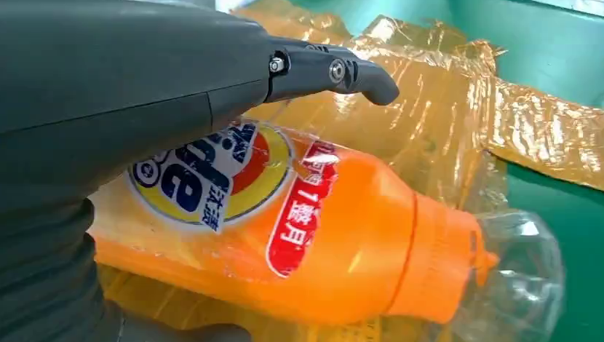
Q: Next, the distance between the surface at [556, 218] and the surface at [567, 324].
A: about 7.8 cm
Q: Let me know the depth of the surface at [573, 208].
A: about 22.1 cm
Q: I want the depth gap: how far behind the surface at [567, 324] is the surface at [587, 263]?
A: about 2.6 cm
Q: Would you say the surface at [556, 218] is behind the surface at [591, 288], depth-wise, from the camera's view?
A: yes
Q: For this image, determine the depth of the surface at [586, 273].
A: about 18.7 cm
